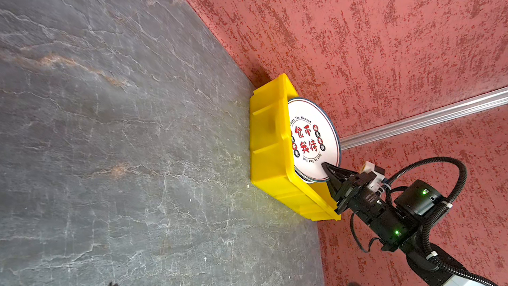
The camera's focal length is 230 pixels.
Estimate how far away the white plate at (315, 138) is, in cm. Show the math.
Physical size ≈ 19.2 cm
Edge pixels: (311, 101), (320, 181)
Apparent size = √((320 − 311)² + (181 − 101)²) = 81 px
Depth = focal length × physical size ÷ apparent size = 230 × 19.2 ÷ 81 = 54.5 cm
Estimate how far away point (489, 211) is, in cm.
62.5
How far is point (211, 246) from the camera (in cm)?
33.8
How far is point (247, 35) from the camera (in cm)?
53.1
